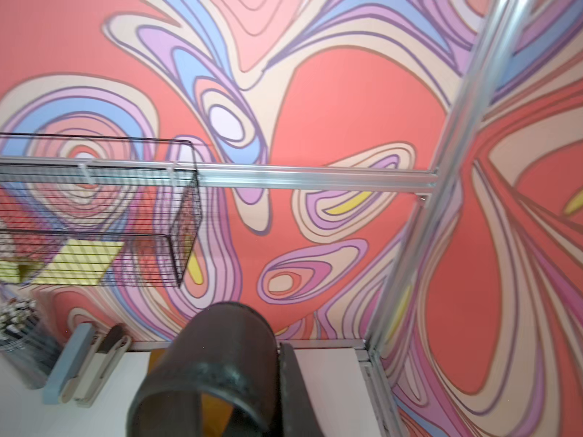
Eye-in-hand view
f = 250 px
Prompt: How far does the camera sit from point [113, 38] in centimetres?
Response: around 33.7 cm

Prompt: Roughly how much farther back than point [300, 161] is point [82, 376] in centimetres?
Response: around 9.1 cm

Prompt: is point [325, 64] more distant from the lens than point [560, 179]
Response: yes

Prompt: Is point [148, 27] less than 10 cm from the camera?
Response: no

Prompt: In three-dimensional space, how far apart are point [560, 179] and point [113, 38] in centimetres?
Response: around 58.5 cm

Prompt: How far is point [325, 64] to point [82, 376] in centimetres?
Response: around 79.2 cm

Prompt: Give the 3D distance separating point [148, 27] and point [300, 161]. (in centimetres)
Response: around 29.2 cm

